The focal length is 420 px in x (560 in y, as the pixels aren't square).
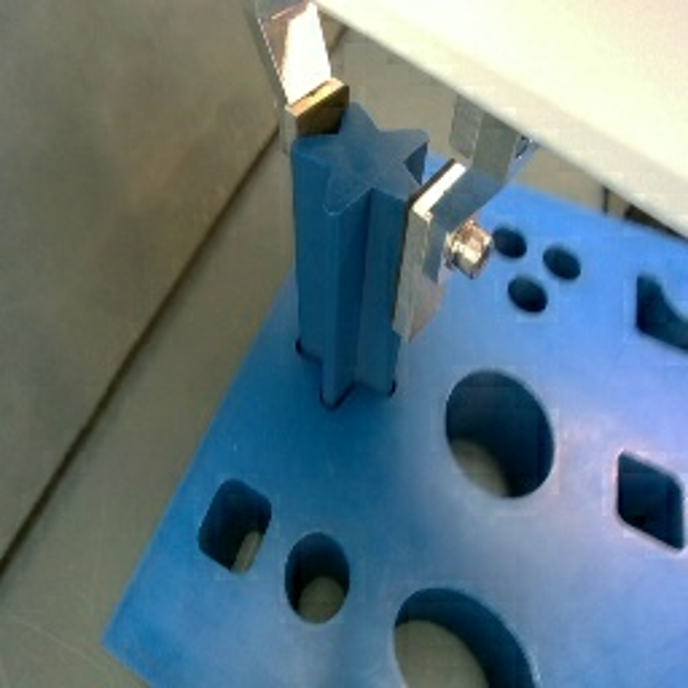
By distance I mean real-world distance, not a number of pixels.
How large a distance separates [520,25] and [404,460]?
118mm

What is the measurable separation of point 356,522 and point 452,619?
47 mm

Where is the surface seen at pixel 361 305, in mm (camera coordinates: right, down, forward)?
(9, -11, 141)

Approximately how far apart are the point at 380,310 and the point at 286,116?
54mm

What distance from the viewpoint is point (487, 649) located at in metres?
0.151

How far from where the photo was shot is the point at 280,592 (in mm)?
142

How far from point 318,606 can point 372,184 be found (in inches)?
4.94

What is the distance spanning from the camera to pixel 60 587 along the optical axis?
7.57 inches

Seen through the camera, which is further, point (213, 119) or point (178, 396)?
point (213, 119)

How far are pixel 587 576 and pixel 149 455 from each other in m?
0.201

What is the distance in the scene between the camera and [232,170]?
12.06 inches

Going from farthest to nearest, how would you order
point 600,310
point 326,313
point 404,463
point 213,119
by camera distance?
point 213,119 > point 600,310 > point 404,463 > point 326,313

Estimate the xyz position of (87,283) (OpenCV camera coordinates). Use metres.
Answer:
(-0.135, -0.026, 0.227)

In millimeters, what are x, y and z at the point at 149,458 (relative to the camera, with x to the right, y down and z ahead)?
(-98, 44, 220)

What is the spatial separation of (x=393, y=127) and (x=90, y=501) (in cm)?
29.6

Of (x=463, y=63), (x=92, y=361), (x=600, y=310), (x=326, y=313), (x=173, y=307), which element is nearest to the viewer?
(x=463, y=63)

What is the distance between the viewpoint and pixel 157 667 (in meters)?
0.133

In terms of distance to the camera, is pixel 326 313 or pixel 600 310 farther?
pixel 600 310

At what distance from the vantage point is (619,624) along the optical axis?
137 mm

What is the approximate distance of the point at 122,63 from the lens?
0.822 ft

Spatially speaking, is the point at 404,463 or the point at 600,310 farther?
the point at 600,310

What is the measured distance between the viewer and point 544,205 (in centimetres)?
22.6

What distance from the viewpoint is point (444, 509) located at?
0.154 meters
